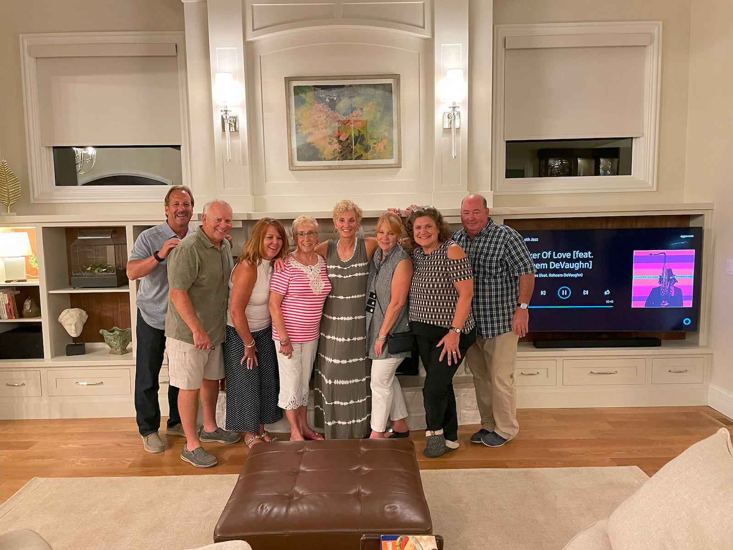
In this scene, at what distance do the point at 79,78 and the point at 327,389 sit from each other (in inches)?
125

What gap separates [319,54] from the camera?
4004 millimetres

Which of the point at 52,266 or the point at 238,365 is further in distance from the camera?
the point at 52,266

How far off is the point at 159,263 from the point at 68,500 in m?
1.40

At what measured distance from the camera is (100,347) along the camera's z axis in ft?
14.0

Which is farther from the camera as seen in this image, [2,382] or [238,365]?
[2,382]

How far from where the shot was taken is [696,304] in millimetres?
3936

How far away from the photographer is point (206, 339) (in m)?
3.05

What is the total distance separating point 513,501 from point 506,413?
74 cm

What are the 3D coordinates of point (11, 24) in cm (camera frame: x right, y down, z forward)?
(-280, -198, 405)

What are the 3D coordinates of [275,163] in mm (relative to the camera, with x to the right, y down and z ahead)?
(-724, -888, 4090)

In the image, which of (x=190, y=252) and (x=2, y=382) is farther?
(x=2, y=382)

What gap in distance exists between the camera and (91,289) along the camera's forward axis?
3.92m

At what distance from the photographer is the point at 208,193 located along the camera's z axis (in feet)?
13.1

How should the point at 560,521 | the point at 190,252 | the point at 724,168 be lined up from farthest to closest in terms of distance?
1. the point at 724,168
2. the point at 190,252
3. the point at 560,521

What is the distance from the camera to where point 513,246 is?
3197mm

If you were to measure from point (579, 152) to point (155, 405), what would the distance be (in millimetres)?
3764

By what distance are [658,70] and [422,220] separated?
260cm

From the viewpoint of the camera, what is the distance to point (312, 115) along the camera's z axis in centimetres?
404

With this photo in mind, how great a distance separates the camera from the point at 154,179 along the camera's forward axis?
4.25m

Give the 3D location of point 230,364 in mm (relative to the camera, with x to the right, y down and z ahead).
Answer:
(-856, 561, 3236)

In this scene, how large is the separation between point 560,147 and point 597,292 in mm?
1230

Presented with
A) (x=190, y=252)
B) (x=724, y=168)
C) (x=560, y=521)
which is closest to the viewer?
(x=560, y=521)
